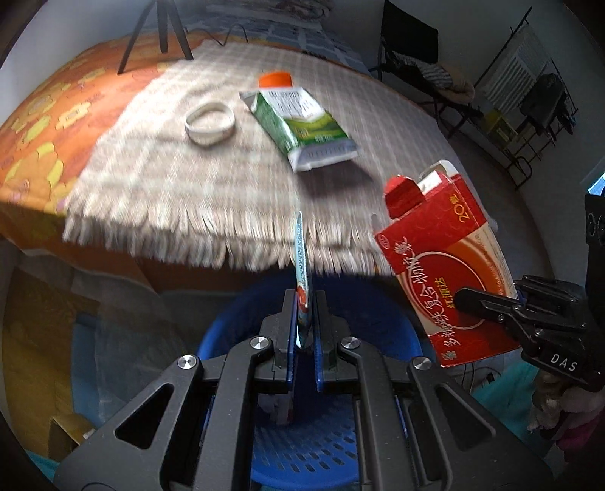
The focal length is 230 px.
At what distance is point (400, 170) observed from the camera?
30.6cm

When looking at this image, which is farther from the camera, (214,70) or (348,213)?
(214,70)

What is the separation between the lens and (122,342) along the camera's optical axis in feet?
1.062

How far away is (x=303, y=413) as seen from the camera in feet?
1.133

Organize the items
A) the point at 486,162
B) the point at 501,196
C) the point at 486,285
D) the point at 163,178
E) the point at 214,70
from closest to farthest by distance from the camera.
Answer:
the point at 486,285 < the point at 163,178 < the point at 214,70 < the point at 501,196 < the point at 486,162

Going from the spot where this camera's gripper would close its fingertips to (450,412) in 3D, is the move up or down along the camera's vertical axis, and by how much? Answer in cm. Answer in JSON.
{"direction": "down", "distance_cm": 2.0}

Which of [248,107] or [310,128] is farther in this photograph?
[248,107]

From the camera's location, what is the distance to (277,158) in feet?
0.760

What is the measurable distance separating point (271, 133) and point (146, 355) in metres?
0.444

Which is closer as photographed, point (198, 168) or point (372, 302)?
point (198, 168)

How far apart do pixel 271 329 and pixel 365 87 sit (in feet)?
1.885

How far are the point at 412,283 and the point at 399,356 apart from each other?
157 millimetres

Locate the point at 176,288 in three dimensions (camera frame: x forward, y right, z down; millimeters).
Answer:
(280, -173, 67)

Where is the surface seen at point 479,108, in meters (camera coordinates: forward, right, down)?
(1.364, 1.555, -1.153)

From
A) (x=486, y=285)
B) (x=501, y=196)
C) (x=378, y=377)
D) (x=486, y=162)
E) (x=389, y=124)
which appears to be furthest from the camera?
(x=486, y=162)

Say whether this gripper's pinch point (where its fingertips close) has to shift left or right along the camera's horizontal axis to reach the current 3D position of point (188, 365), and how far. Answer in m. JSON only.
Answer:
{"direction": "left", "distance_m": 0.039}

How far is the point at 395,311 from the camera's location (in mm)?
255

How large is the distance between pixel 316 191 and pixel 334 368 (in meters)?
0.183

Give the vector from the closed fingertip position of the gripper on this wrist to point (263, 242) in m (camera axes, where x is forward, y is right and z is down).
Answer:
(0.053, -0.031, -0.032)

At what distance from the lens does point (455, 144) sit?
149.6cm

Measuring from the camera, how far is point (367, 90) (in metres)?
0.453

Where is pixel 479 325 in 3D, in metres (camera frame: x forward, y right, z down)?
(0.129, 0.132, 0.064)

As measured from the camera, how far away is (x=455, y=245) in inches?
5.27

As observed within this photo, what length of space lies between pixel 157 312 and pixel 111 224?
0.311 meters

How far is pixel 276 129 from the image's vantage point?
0.729 feet

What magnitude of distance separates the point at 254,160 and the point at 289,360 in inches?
7.71

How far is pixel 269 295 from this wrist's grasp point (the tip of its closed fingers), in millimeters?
104
